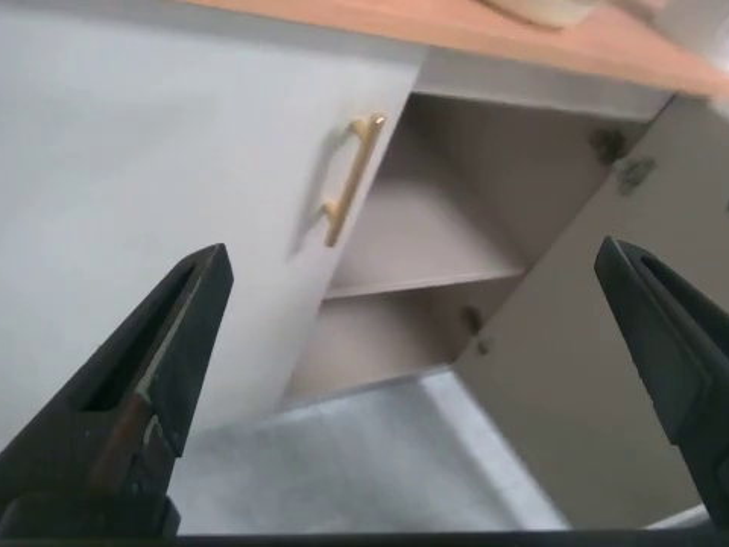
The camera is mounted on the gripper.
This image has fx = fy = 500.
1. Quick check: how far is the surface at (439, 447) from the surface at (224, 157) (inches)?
32.0 in.
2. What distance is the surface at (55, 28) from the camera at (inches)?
10.0 in.
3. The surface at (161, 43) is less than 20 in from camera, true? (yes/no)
Yes.
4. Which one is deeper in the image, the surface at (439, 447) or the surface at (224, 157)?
The surface at (439, 447).
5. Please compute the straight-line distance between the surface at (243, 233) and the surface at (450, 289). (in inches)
23.7 in.
